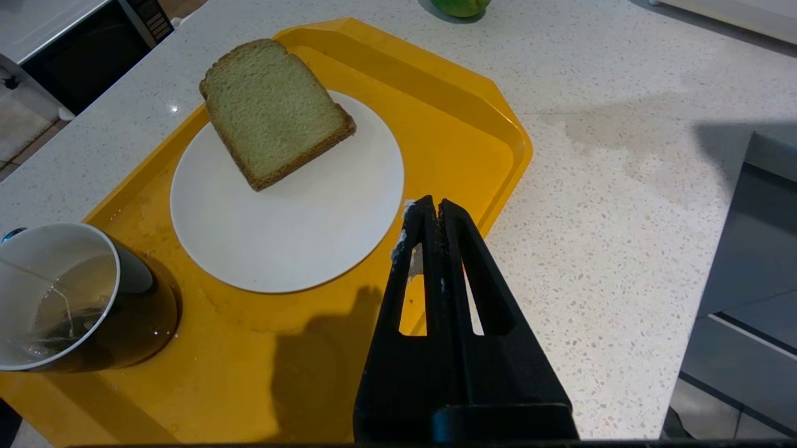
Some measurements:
For horizontal centring in the image, the yellow tray seen at x=250, y=380 has to move to the right.
Shifting the yellow tray seen at x=250, y=380 onto where the white plate seen at x=278, y=238 is means going, along the camera's axes, 8mm to the right, 104mm up and 42mm forward.
Sliding the bread over to the yellow tray seen at x=250, y=380 would move it in the image in this vertical direction: down.
